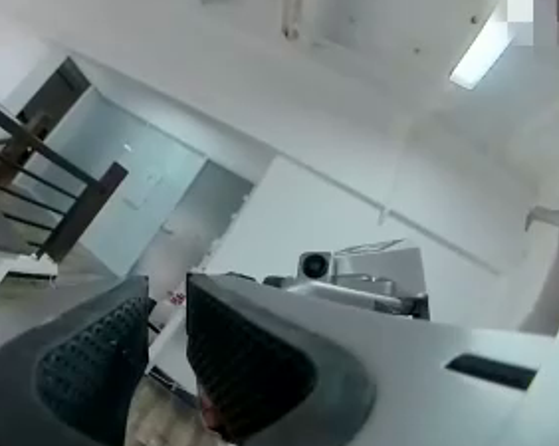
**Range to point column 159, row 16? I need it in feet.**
9.3

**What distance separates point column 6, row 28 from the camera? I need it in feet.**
9.0

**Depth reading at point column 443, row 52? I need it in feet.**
8.0

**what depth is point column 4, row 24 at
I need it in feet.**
9.0

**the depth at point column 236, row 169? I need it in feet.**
15.0

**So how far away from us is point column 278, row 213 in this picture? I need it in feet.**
8.9

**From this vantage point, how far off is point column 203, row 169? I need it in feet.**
15.0

